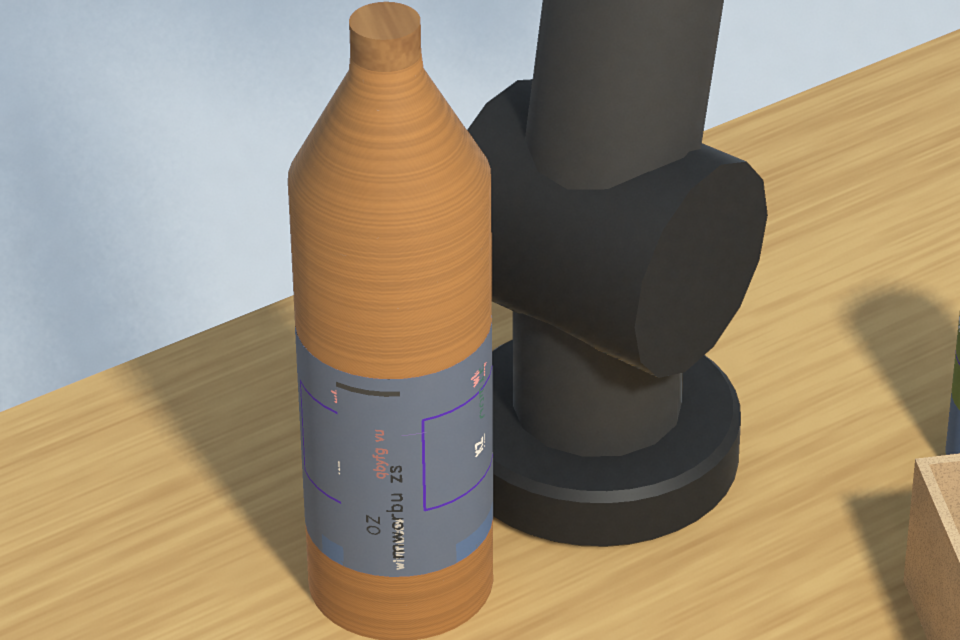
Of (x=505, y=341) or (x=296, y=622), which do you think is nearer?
(x=296, y=622)

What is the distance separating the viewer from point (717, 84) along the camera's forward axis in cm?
308.6

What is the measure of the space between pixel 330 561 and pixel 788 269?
36.4 centimetres

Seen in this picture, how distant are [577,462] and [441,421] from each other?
0.138 m

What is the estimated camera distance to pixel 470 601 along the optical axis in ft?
4.966

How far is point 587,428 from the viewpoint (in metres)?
1.549

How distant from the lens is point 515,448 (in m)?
1.565

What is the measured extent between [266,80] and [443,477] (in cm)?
167.8

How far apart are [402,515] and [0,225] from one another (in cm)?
151.1

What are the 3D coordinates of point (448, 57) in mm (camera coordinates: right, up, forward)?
(-30, 253, 3127)

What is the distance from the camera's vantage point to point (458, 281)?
139.7 centimetres

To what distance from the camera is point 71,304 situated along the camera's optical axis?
9.236 ft

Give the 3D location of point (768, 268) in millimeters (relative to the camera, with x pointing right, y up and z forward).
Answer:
(155, 28, 1739)

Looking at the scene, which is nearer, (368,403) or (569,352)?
(368,403)

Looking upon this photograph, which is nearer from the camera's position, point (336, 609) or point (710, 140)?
point (336, 609)

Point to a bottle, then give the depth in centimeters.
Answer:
(394, 344), 140.3 centimeters

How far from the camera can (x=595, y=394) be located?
5.041 feet

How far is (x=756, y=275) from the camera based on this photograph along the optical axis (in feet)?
5.688
